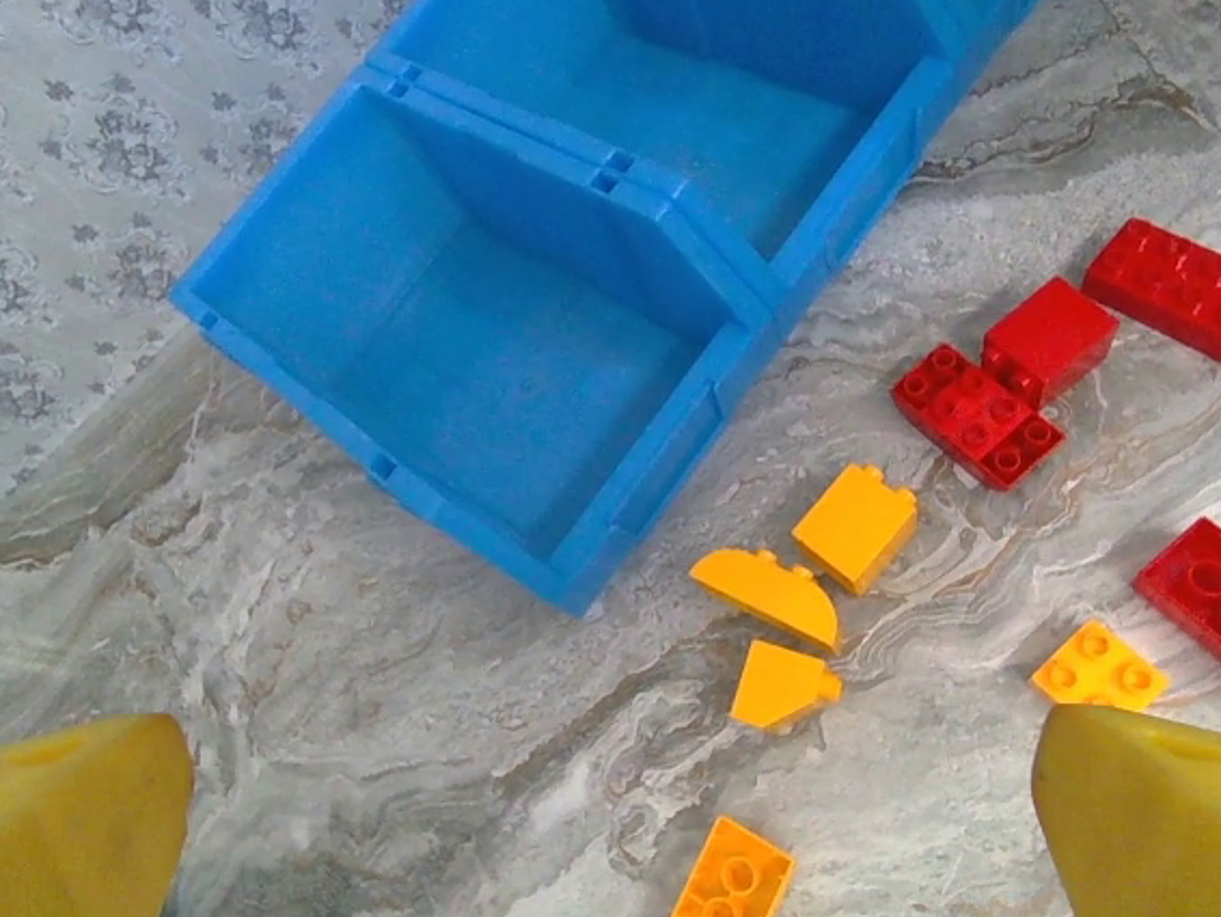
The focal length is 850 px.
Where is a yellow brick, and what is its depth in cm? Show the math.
Position in the image: (859, 523)
Endpoints: (822, 569), (889, 487)
Apparent size = sqrt((889 - 822)^2 + (569 - 487)^2) = 106 px
Actual size ≈ 4.2 cm
Depth = focal length * actual size / apparent size = 850 * 4.2 / 106 = 33.7 cm
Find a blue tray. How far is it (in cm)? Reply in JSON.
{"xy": [520, 270], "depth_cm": 47.7}
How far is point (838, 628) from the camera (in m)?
0.335
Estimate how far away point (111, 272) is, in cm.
53.7
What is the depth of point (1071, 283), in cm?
37.2
